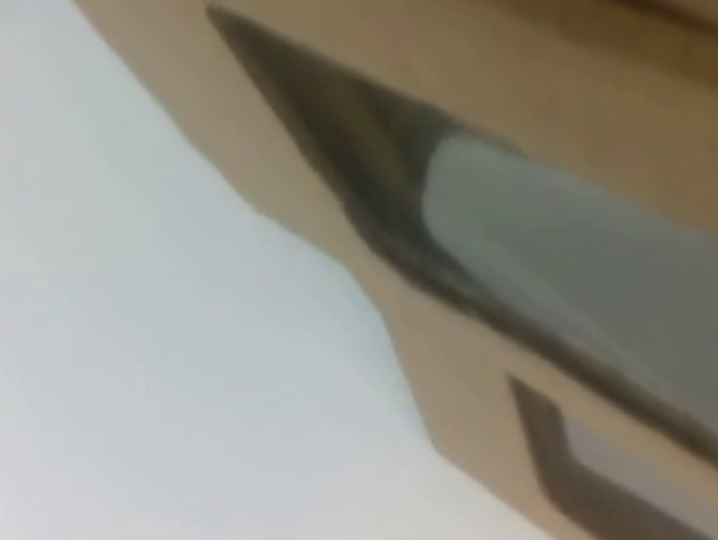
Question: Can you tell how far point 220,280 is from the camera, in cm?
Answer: 48.7

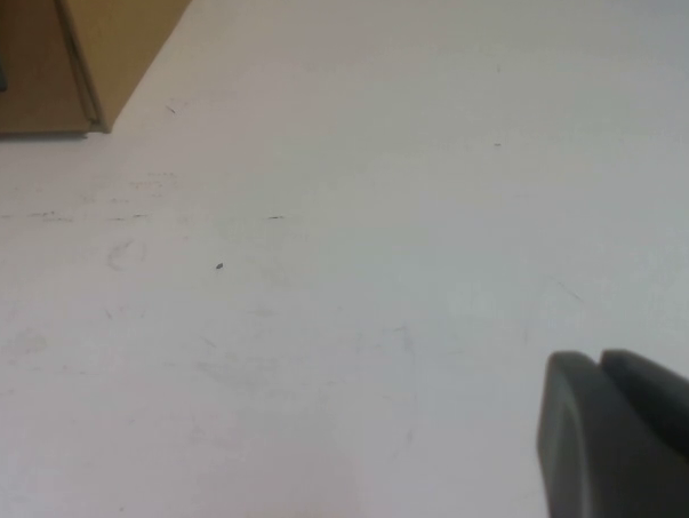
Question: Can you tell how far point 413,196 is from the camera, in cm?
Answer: 38.3

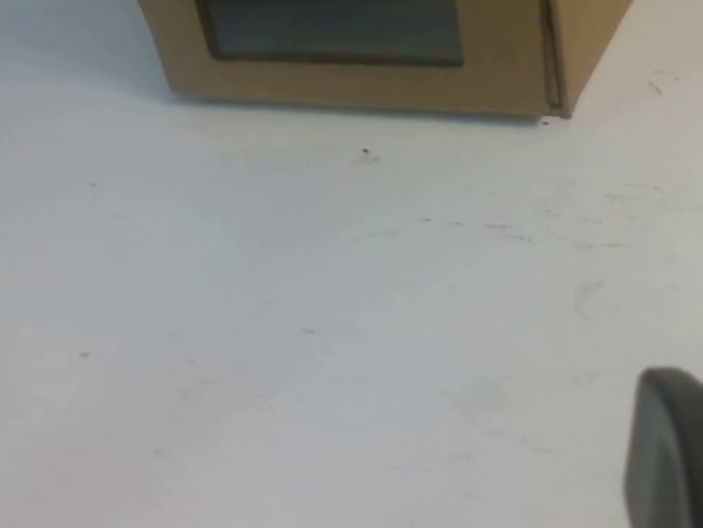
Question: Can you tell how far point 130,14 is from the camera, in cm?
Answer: 77.3

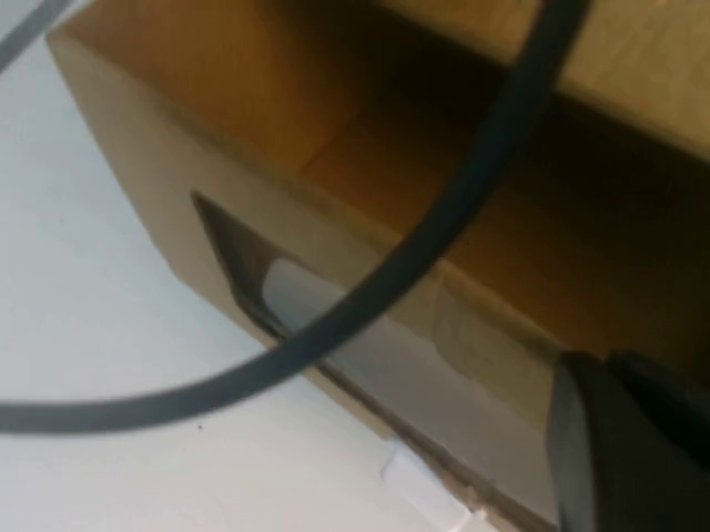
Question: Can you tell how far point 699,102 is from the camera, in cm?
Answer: 16.2

